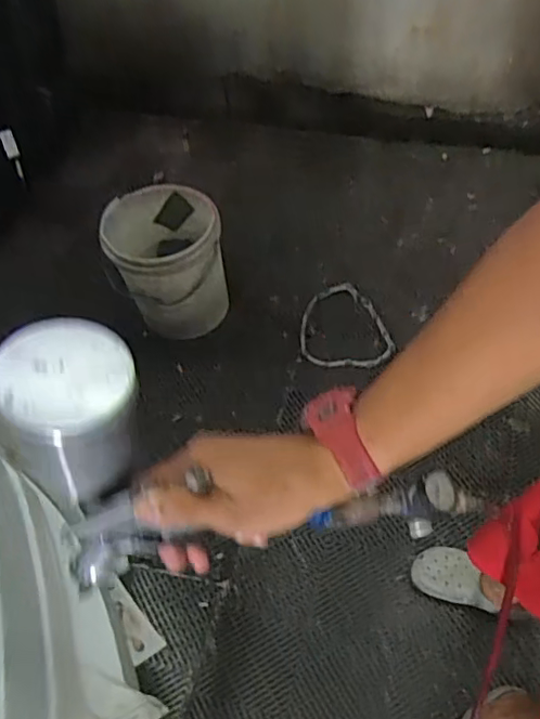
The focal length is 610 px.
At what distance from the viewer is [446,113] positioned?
2.419 m

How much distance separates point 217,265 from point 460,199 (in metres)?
0.933

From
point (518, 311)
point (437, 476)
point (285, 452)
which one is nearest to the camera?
point (518, 311)

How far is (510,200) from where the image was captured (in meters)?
2.056

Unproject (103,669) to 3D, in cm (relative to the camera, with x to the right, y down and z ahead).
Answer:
(-18.2, 33.7, 63.1)

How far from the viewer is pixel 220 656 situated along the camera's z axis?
1.270 meters

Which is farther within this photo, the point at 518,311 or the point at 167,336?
the point at 167,336

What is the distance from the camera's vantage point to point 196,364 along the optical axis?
5.632 ft

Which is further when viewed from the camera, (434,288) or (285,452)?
(434,288)

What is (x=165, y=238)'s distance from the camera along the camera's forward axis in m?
1.822

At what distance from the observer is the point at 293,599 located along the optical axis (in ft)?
4.387

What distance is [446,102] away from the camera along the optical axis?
2383mm

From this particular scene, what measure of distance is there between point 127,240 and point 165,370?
38.1 centimetres

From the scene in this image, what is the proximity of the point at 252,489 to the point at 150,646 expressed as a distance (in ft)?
2.972

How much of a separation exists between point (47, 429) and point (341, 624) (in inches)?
44.30

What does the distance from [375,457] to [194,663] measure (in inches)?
41.89

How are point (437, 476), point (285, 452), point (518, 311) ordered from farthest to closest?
point (437, 476), point (285, 452), point (518, 311)

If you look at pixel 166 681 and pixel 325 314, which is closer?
pixel 166 681

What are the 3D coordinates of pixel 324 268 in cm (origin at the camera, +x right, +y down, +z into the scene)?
(16.6, -26.0, 186.1)

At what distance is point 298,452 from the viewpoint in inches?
16.26

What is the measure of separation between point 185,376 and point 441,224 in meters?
1.024

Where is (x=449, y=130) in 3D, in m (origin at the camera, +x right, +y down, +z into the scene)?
(0.695, -0.860, 2.472)

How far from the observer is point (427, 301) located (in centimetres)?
179.6
